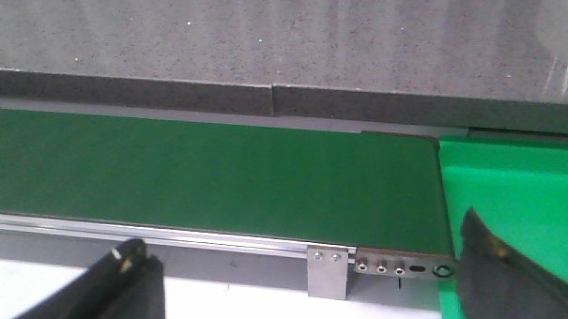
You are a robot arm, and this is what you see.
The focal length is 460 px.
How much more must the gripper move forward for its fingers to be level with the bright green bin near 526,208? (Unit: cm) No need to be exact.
34 centimeters
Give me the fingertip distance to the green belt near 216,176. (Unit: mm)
329 millimeters
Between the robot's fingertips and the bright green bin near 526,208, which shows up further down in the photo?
the robot's fingertips
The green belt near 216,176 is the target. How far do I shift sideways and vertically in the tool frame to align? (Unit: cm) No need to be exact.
8 centimeters to the left, 11 centimeters down
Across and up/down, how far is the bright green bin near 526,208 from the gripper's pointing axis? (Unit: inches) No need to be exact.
9 inches to the right, 7 inches down
